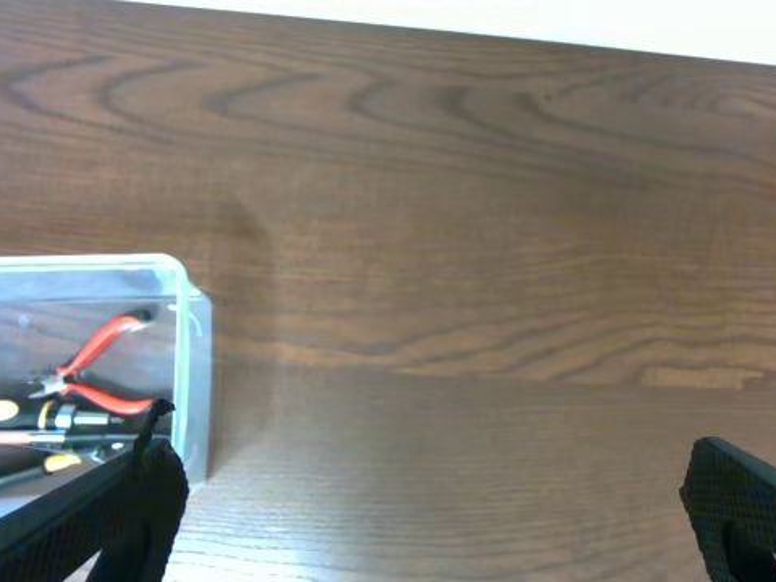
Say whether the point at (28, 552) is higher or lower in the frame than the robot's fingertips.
lower
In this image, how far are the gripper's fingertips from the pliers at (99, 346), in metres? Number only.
0.435
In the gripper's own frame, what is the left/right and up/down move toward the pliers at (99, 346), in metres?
0.277 to the left, 0.152 down
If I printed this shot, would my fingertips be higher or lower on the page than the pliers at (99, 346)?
lower
